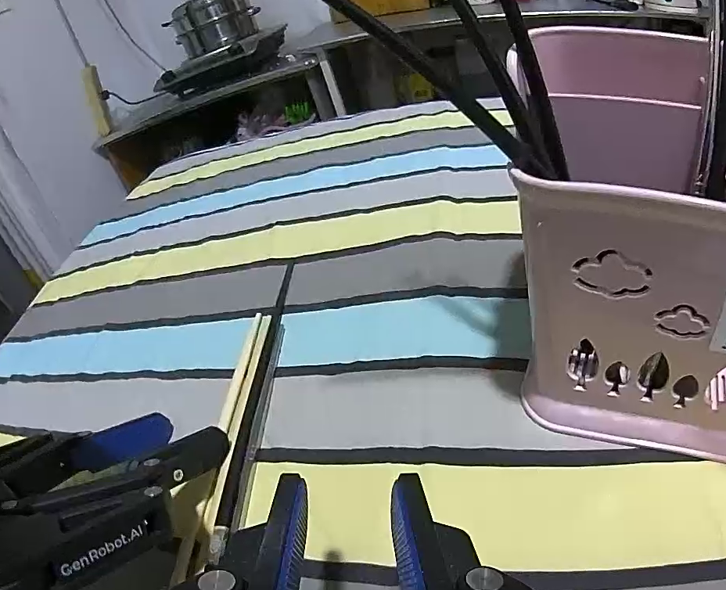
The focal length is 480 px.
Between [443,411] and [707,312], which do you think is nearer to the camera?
[707,312]

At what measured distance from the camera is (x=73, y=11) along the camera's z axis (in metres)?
1.136

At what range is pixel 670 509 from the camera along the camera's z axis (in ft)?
0.459

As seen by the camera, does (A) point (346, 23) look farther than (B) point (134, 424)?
Yes

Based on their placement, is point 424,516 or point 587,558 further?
point 587,558

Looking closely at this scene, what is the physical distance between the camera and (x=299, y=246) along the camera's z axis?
13.67 inches

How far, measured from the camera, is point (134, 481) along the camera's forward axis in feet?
0.501

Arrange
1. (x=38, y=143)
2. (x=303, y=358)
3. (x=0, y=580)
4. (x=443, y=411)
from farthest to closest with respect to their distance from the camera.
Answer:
(x=38, y=143), (x=303, y=358), (x=443, y=411), (x=0, y=580)

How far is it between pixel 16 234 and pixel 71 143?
30.9 cm

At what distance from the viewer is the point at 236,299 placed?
32.0 cm

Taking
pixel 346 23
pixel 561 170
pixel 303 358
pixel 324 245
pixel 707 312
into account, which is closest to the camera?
pixel 707 312

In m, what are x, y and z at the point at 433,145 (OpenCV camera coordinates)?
(0.065, -0.139, 0.430)

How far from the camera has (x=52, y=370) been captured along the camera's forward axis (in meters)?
0.325

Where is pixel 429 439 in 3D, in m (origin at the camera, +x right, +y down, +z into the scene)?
(0.028, 0.060, 0.196)

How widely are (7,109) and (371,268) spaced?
1268 mm

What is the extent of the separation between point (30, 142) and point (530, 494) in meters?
1.417

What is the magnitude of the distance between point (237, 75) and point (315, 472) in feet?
4.063

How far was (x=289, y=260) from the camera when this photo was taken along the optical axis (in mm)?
338

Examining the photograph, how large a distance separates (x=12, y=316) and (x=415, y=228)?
2.436 m

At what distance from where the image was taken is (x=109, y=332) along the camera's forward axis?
1.109 ft

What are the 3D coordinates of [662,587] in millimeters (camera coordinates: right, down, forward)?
(105, 95, 119)

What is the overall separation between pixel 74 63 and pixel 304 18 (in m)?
0.749

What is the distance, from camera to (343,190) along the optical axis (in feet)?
1.314
